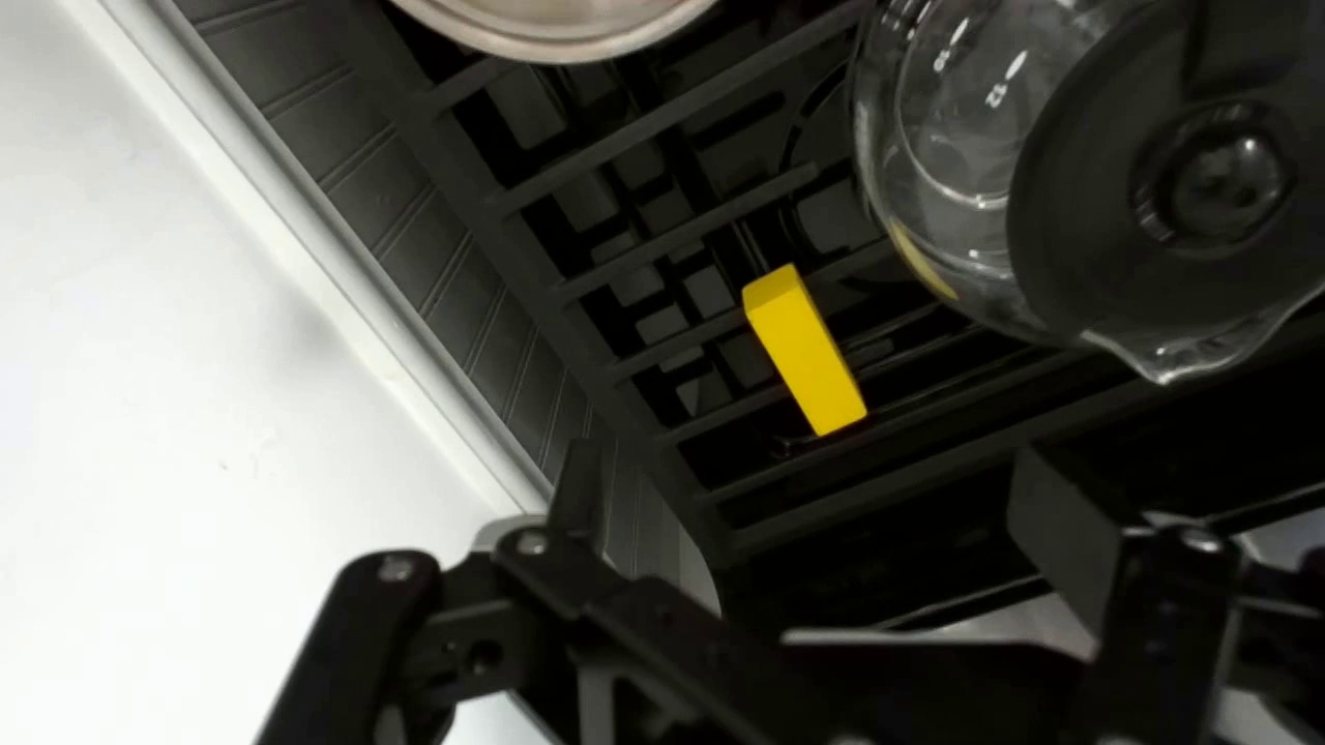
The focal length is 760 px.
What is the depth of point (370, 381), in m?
0.400
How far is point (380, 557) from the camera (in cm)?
10.8
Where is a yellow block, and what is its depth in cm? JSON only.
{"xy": [779, 308], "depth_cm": 33.8}
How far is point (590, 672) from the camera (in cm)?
9.5
